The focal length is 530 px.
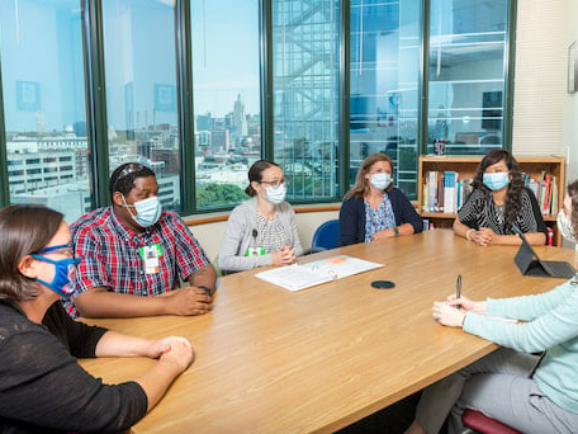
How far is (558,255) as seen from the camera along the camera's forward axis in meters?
2.83

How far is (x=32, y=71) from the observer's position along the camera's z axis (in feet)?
10.4

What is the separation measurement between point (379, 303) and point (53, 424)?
1.22m

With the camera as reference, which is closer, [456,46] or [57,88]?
[57,88]

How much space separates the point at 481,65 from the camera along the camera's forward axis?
489cm

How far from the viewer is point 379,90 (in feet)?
16.4

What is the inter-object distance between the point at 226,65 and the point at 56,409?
3721mm

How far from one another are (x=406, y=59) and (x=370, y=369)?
4.06 metres

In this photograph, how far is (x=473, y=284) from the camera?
2.27m

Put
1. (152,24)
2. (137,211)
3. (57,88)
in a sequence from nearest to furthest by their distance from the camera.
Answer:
(137,211) < (57,88) < (152,24)

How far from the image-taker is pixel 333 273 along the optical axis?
2382 millimetres

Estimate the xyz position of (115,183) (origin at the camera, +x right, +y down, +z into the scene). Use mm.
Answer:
(-713, -139, 2225)

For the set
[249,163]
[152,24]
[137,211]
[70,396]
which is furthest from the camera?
[249,163]

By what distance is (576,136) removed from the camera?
157 inches

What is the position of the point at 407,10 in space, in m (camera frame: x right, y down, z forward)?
(1.10, -1.90, 4.90)

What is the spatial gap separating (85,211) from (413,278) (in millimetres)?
2298

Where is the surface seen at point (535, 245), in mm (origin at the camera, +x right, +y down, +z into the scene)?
(1452, 168, 3100)

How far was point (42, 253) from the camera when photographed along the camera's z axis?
1.25 meters

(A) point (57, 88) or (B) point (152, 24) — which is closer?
(A) point (57, 88)

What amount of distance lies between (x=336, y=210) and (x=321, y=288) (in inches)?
105

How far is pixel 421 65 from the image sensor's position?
4.89 metres

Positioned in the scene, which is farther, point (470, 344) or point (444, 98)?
point (444, 98)

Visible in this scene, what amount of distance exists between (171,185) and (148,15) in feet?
4.12
